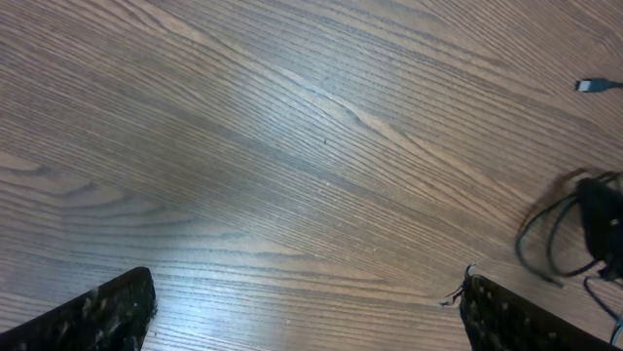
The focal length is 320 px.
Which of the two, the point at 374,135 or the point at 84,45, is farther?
the point at 374,135

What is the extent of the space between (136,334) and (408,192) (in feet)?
1.034

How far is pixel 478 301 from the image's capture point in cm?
8.7

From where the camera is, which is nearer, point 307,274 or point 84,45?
point 84,45

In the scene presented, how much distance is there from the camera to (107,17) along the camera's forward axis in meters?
0.260

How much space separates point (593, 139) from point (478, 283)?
1.501 feet

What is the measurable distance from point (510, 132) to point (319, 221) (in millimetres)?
252

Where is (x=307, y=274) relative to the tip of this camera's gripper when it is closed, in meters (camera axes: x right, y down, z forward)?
(-0.005, 0.075, 0.255)

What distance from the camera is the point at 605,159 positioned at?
0.419 metres

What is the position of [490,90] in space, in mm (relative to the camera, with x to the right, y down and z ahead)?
(202, -97, 357)

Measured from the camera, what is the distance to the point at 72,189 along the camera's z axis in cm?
27.9

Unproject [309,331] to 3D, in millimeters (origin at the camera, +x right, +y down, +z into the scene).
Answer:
(-4, 179, 365)

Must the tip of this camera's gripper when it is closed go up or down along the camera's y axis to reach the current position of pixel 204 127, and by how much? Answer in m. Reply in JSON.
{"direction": "up", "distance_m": 0.079}

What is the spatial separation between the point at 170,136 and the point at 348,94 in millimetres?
176

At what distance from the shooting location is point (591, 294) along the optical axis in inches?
18.32

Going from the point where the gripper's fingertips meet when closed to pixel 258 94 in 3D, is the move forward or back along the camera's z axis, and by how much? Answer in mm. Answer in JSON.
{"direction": "forward", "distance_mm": 205}

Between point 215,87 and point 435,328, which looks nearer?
point 215,87

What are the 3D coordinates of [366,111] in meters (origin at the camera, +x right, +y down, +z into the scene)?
(0.056, -0.067, 0.328)

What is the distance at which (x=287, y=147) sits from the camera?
31.6cm

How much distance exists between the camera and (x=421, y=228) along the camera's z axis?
0.372 meters

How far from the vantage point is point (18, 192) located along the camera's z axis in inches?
10.62

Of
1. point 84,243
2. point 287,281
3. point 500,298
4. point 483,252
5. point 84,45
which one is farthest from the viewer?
point 483,252

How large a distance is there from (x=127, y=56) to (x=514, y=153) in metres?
0.427

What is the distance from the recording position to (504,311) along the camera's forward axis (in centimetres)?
7.6

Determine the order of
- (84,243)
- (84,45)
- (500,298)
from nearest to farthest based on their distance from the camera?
1. (500,298)
2. (84,45)
3. (84,243)

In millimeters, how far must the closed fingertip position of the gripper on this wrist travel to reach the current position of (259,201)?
232

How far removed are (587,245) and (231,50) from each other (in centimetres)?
43.2
